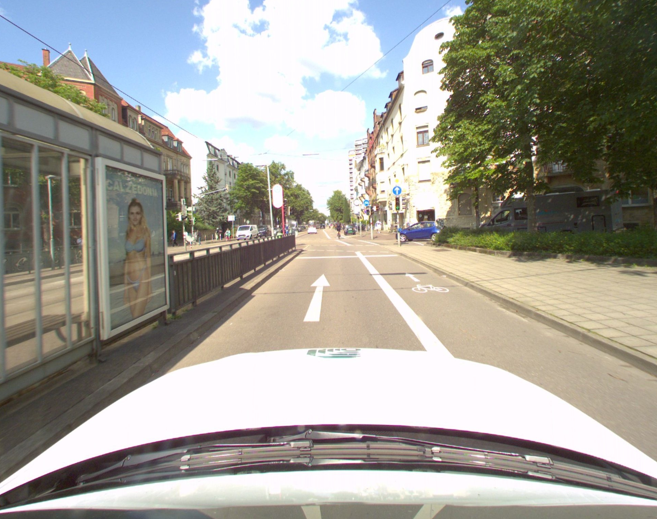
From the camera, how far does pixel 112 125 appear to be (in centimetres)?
378

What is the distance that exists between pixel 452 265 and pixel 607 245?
4.01 metres

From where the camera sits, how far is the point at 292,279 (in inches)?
355

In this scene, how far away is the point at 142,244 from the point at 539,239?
11.2 m

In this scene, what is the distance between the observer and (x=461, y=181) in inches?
1170

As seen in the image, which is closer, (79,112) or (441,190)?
(79,112)

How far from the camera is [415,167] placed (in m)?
32.0

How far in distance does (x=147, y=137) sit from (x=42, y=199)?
235cm

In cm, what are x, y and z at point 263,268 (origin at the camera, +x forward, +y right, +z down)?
(1055, -206, 25)

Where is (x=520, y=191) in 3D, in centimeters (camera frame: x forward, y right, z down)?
(1463, 864, -303)

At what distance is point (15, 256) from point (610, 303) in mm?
7378

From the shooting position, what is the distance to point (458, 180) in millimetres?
24962

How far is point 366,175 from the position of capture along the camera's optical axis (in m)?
65.6

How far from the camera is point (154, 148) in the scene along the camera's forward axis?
4357 mm

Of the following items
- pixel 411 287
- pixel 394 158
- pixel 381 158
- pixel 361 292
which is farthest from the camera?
pixel 381 158

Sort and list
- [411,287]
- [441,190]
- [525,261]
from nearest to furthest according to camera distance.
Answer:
[411,287] < [525,261] < [441,190]

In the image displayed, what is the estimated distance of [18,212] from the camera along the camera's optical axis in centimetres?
256

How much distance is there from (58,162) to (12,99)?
0.60 m

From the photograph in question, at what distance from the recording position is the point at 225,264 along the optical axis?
24.4 feet

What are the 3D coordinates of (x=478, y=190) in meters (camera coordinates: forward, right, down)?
(26.09, 12.03, -5.49)

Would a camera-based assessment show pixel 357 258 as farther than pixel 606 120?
Yes

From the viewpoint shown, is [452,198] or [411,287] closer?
[411,287]

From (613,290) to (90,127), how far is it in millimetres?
8226
